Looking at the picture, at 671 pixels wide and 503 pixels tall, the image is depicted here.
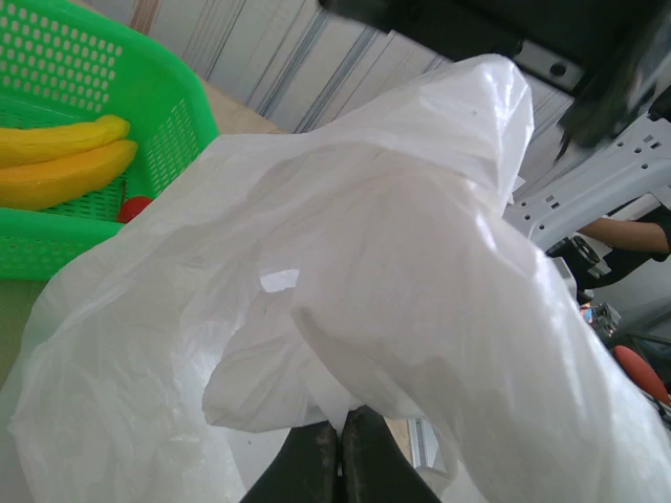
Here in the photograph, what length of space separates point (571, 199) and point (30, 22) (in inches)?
20.42

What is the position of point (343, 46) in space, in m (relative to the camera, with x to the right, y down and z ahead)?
(0.019, -0.320, 0.643)

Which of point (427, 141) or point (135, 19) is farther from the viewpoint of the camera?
point (135, 19)

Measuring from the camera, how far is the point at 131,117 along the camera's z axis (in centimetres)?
41.7

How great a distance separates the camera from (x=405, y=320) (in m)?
0.080

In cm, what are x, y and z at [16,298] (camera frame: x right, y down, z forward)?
(-21.0, 3.3, 27.0)

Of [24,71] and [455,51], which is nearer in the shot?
[455,51]

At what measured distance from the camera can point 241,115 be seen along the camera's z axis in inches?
24.19

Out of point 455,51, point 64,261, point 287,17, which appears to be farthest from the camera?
point 287,17

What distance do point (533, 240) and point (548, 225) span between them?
0.069 feet

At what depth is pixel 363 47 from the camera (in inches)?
25.29

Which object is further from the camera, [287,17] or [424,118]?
[287,17]

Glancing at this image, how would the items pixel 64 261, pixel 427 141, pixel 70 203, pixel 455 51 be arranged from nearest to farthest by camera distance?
pixel 427 141
pixel 455 51
pixel 64 261
pixel 70 203

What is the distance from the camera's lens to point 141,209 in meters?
0.331

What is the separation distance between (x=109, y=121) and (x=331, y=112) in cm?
40.5

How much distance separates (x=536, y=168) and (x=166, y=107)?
653 millimetres

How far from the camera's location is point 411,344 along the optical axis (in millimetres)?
79

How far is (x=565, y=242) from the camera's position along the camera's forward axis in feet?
3.113

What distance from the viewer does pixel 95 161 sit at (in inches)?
13.41

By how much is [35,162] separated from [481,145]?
13.49 inches

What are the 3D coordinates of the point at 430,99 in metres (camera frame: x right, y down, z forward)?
(0.024, -0.037, 0.099)

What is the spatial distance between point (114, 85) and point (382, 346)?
429mm

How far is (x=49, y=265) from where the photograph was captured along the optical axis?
262 millimetres
